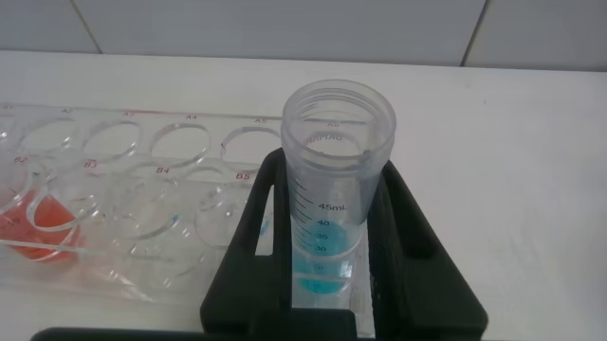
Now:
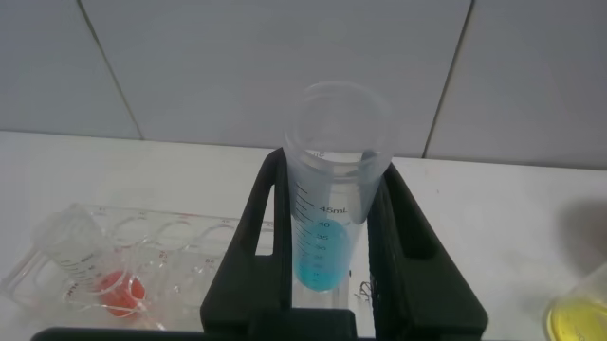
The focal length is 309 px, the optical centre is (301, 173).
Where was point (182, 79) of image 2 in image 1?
out of view
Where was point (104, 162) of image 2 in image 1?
[47, 75]
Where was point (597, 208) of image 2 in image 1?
out of view
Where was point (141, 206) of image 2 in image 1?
[91, 123]
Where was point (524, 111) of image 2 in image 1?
out of view
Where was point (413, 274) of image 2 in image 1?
on the gripper
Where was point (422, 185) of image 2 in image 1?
[460, 97]
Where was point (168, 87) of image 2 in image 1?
out of view
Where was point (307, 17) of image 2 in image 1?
out of view
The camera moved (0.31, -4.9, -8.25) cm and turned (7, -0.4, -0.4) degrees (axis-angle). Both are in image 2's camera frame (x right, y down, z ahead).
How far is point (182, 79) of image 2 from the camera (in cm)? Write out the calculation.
In image 1: out of view, so can't triangulate
Depth ≈ 37.0 cm
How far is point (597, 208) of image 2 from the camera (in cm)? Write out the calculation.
In image 1: out of view, so can't triangulate
Depth ≈ 34.0 cm
